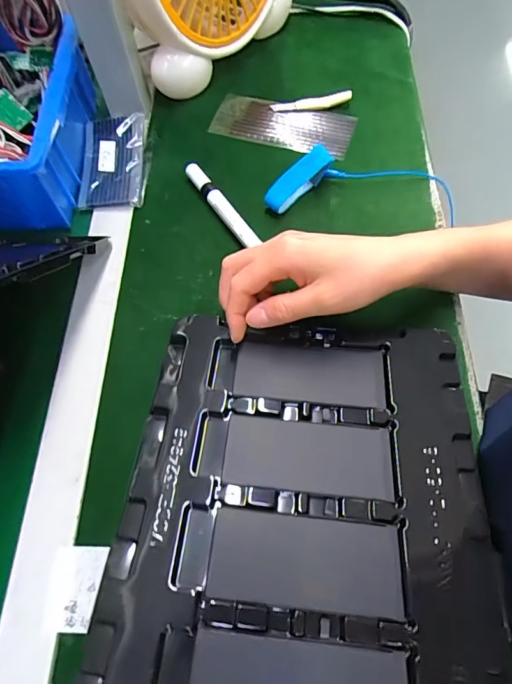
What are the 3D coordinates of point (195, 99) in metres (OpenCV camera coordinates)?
(-0.067, -0.269, 0.470)

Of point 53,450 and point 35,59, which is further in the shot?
point 35,59

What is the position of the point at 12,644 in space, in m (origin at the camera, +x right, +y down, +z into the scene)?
(-0.160, 0.198, 0.277)

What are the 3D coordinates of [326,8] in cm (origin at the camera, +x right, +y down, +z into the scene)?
(8.8, -41.7, 52.9)

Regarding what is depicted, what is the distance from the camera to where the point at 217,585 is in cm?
23.3

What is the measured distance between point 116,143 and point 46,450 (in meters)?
0.307

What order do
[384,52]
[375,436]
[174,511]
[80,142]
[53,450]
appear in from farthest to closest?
1. [384,52]
2. [80,142]
3. [53,450]
4. [375,436]
5. [174,511]

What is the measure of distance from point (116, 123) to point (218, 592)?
17.20 inches

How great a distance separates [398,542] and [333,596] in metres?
0.050

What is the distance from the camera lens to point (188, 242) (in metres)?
0.397

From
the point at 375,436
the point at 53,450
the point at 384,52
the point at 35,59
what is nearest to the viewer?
the point at 375,436

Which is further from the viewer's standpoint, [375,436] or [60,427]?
[60,427]

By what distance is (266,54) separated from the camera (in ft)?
1.642

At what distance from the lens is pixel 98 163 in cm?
42.6

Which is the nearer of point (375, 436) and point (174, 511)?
point (174, 511)

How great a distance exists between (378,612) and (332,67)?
53.3 cm

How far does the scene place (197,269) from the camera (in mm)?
385

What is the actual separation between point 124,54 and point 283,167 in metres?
0.183

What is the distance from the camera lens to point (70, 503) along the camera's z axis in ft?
1.007

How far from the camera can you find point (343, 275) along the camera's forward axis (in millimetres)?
284

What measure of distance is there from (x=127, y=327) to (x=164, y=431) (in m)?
0.115

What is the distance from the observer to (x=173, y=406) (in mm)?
294

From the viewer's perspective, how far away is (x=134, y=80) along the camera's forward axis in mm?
423
